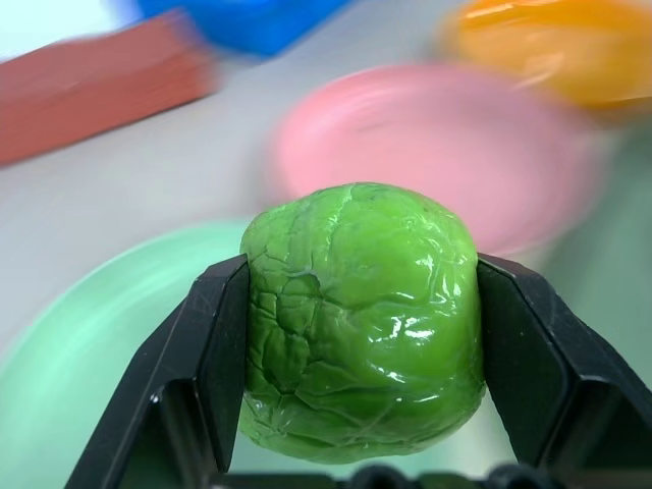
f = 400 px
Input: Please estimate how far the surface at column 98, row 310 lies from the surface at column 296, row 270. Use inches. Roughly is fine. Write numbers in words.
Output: seven inches
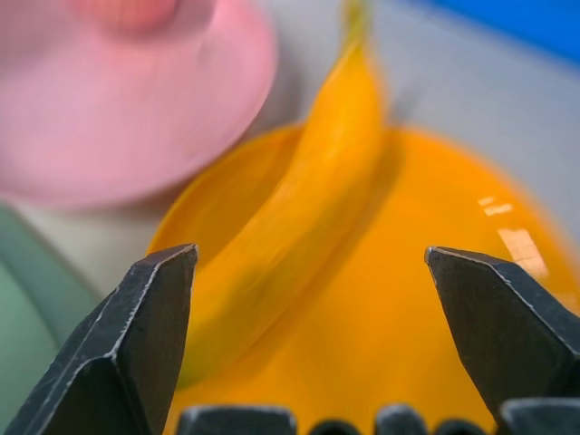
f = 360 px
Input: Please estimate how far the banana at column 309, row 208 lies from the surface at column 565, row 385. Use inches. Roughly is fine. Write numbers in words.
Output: four inches
